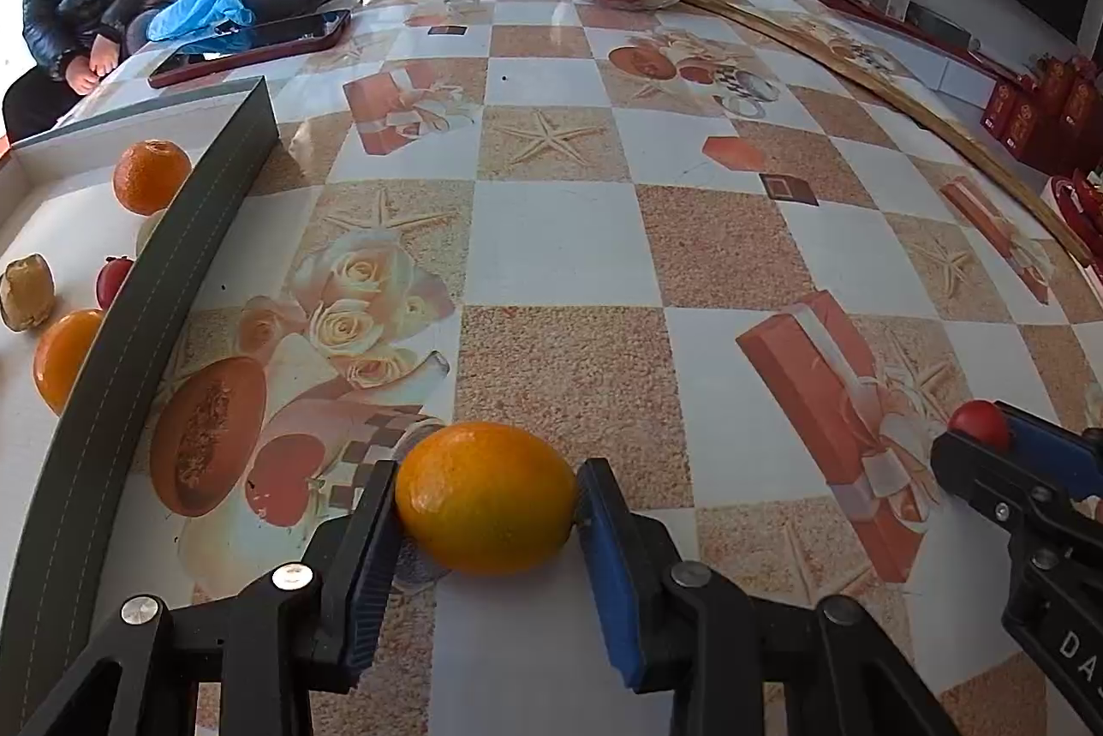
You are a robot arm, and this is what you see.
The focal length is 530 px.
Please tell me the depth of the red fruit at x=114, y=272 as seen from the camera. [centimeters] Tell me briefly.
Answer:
The depth of the red fruit at x=114, y=272 is 15.3 centimeters.
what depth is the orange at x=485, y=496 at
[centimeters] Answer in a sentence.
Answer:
Relative to the camera, the orange at x=485, y=496 sits at a depth of 9.6 centimeters.
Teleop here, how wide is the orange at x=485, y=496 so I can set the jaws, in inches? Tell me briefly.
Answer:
The orange at x=485, y=496 measures 1.4 inches across.
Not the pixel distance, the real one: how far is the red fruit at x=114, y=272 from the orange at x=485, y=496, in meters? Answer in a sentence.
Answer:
A straight line from the red fruit at x=114, y=272 to the orange at x=485, y=496 would be 0.155 meters long.
